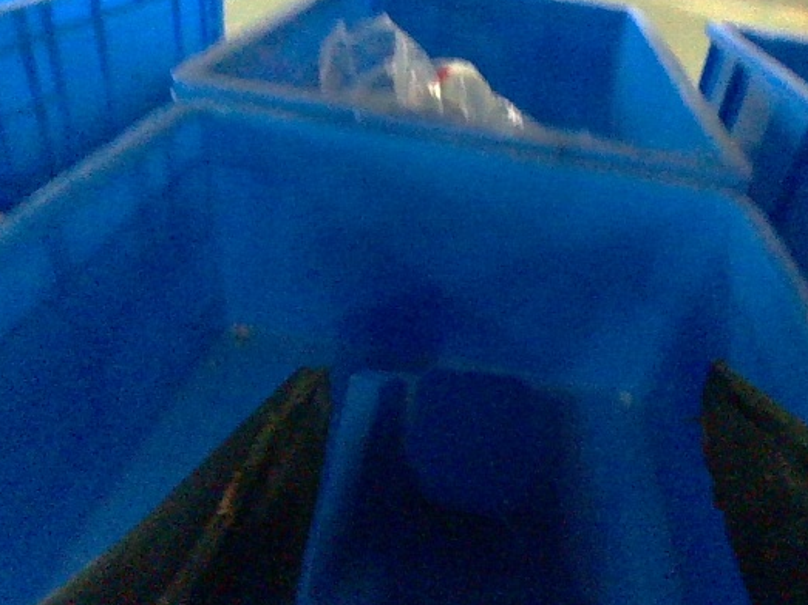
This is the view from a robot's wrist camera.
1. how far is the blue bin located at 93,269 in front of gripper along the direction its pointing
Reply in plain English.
That'd be 0.155 metres.
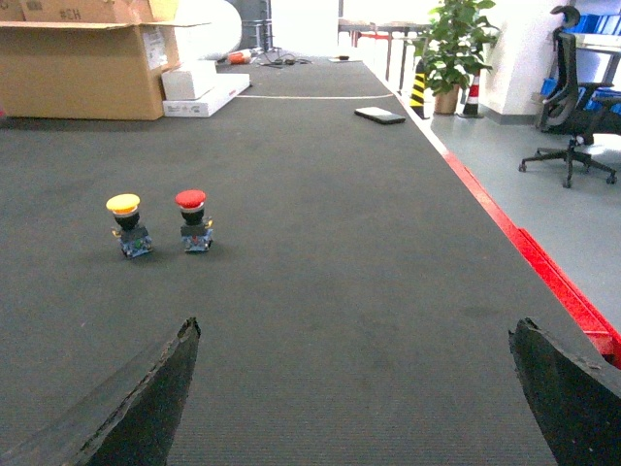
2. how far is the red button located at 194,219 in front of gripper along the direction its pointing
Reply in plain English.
That'd be 0.370 metres.
